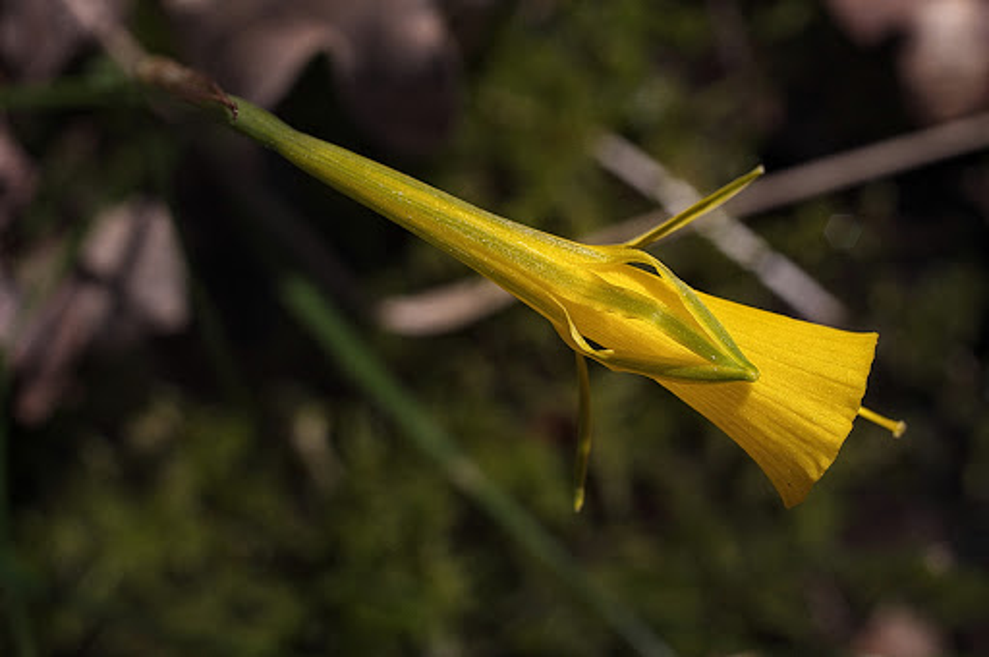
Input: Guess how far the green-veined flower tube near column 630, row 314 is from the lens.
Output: About 2.7 inches
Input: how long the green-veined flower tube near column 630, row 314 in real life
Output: About 1.5 inches
